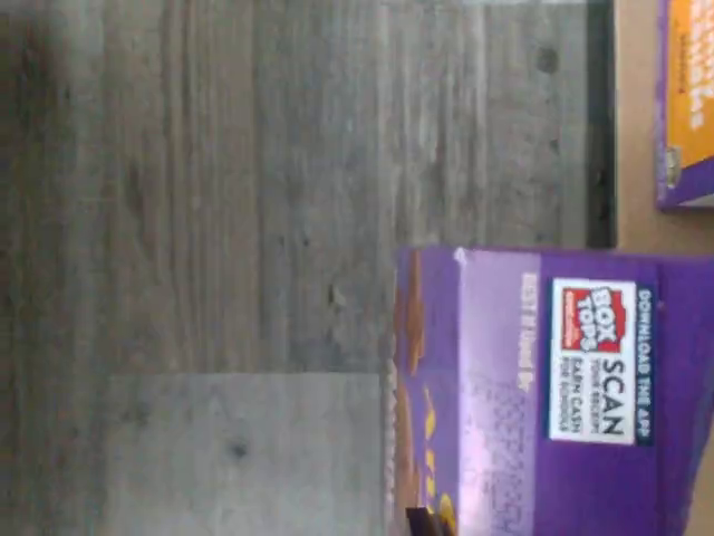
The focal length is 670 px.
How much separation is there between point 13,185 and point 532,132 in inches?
13.86

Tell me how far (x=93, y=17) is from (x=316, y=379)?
0.288 m

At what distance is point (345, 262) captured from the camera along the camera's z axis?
454 millimetres

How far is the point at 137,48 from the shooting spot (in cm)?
45.8

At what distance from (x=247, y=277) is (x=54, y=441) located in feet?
0.559

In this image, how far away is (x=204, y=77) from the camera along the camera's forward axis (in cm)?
45.7

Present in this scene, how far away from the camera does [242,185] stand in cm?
45.6

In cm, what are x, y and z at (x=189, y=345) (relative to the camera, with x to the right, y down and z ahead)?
(-12.0, 4.4, 45.5)

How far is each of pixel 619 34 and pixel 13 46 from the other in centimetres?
39.2

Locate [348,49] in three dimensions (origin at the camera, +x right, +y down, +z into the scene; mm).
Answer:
(-12, -155, 455)

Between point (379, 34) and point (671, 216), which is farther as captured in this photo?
point (379, 34)

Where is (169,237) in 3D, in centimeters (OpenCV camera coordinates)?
(-13.4, -2.9, 45.6)

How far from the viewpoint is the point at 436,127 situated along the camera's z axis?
45.3cm

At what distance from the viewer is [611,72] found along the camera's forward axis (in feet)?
1.283

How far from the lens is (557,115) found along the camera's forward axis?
45.2 cm

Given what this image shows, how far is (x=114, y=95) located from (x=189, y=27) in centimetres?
6.8

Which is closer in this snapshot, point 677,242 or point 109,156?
point 677,242

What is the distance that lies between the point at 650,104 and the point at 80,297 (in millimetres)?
378

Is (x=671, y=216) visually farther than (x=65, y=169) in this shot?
No

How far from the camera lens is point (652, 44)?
38.2 centimetres

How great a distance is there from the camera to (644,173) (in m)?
0.382
